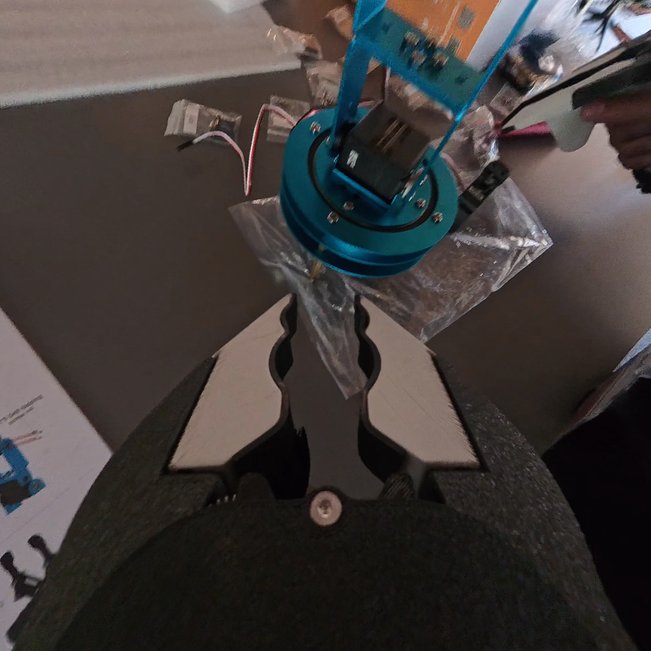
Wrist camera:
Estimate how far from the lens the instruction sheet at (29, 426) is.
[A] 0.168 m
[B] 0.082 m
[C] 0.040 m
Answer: [A]
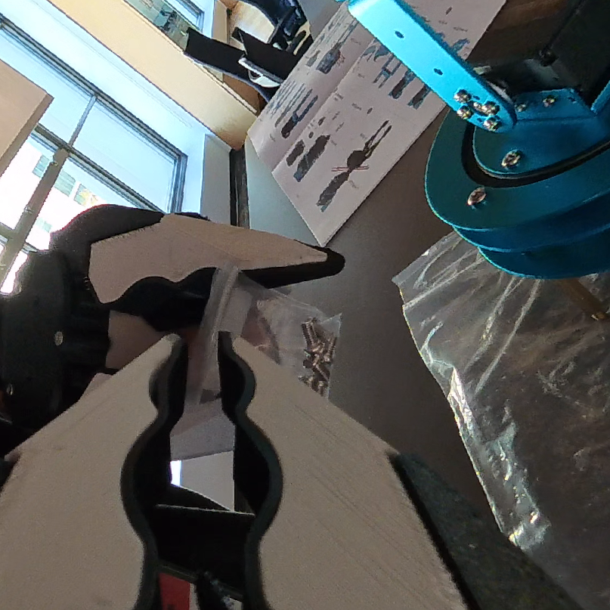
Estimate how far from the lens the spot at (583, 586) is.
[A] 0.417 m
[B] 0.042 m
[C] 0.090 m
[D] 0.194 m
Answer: [D]
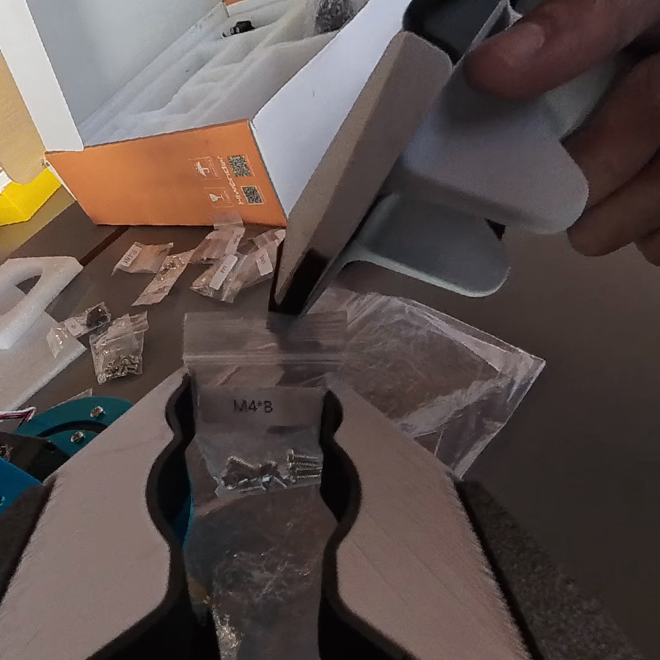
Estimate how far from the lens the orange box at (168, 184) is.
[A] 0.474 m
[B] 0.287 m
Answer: [A]
